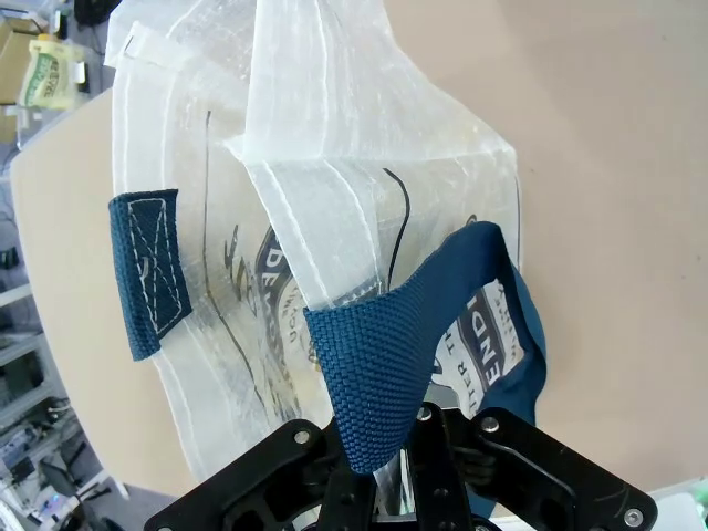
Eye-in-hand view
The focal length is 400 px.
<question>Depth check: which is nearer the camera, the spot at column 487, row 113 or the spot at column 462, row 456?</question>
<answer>The spot at column 462, row 456</answer>
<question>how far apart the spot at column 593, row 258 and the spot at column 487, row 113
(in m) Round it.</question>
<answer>~0.16 m</answer>
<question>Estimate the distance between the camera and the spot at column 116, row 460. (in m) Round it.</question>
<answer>~0.55 m</answer>
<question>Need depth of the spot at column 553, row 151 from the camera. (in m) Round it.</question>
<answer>~0.31 m</answer>
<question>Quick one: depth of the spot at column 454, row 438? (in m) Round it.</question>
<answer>~0.10 m</answer>
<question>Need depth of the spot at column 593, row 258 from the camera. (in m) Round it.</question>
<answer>~0.32 m</answer>
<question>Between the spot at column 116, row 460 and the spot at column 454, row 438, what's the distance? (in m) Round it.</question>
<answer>~0.69 m</answer>
